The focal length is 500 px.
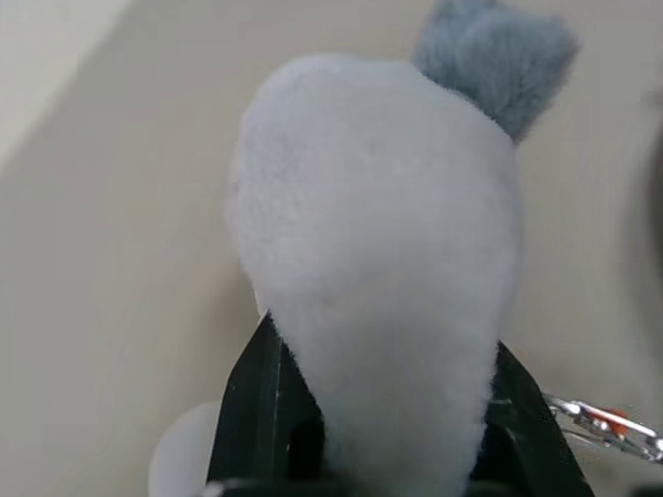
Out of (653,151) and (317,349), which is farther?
(653,151)

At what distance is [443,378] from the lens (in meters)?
0.06

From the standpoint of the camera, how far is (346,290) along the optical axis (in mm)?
62

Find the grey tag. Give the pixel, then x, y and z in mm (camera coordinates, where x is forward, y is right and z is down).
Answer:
(497, 61), at (81, 27, -31)

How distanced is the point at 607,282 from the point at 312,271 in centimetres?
9.6

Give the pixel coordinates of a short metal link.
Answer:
[620,428]

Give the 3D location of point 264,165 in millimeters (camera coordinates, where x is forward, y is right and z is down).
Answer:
(72, -10, -12)

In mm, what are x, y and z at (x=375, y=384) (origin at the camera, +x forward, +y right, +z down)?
(61, 5, 17)

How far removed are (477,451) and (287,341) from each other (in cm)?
2.8

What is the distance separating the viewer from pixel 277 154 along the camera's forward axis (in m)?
0.07

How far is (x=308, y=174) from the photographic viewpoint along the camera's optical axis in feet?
0.22

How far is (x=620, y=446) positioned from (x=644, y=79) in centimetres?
9.9

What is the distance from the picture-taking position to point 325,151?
0.225 feet

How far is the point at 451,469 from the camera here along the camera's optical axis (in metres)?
0.06

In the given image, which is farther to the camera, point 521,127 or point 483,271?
point 521,127

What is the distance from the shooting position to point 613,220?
5.15 inches

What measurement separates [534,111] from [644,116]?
0.245 feet

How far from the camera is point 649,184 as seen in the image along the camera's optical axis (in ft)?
0.43

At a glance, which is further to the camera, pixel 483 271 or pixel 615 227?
pixel 615 227
